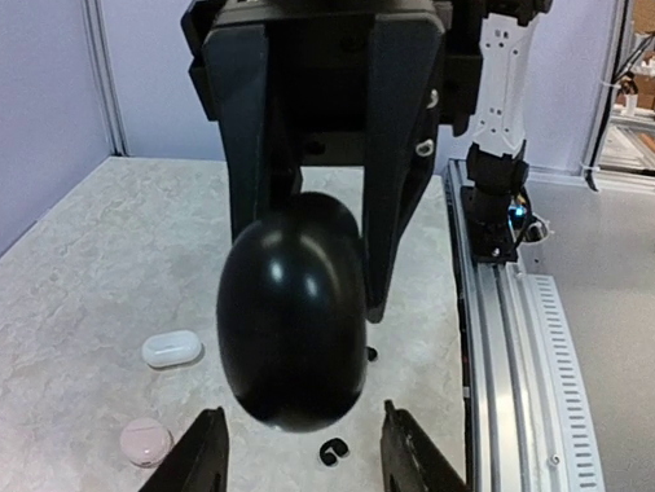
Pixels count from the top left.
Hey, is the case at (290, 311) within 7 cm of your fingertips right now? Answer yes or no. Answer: yes
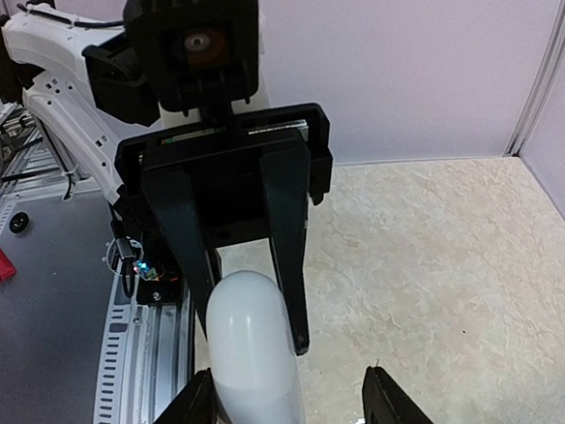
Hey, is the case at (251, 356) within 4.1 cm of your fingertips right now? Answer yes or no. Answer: yes
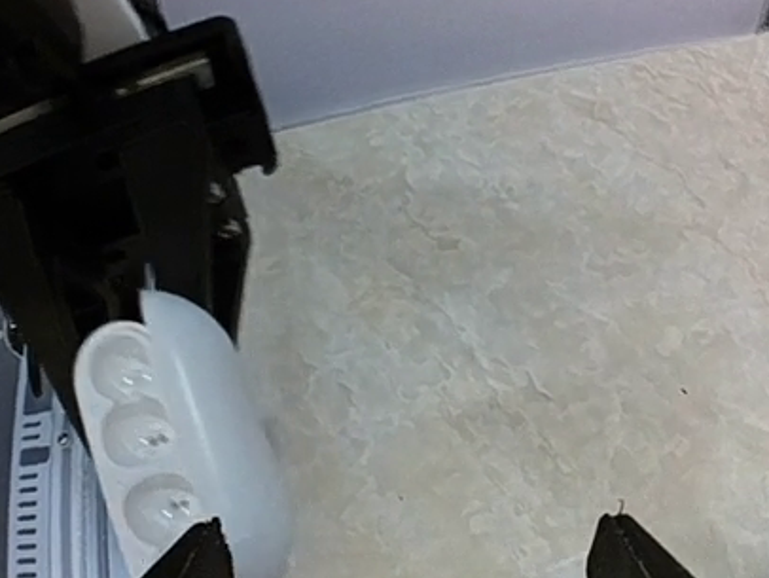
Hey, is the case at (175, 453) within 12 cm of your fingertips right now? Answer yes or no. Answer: yes
